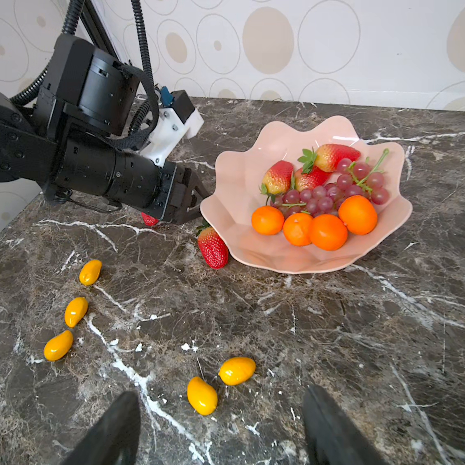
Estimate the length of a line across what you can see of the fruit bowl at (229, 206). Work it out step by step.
Physical size ≈ 23.9 cm
Opposite edges: (201, 205), (399, 188)
Apparent size = √((399 - 201)² + (205 - 188)²) = 199 px
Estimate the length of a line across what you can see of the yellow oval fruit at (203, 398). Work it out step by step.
Physical size ≈ 3.6 cm
Opposite edges: (188, 383), (214, 409)
Apparent size = √((214 - 188)² + (409 - 383)²) = 37 px
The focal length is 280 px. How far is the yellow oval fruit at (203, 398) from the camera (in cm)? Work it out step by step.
Distance from the camera = focal length · physical size / apparent size = 280 · 3.6 / 37 = 27.2 cm
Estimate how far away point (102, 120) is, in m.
0.252
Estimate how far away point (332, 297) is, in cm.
32.5
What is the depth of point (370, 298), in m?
0.315
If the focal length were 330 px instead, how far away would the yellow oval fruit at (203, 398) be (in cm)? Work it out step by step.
Distance from the camera = focal length · physical size / apparent size = 330 · 3.6 / 37 = 32.1 cm
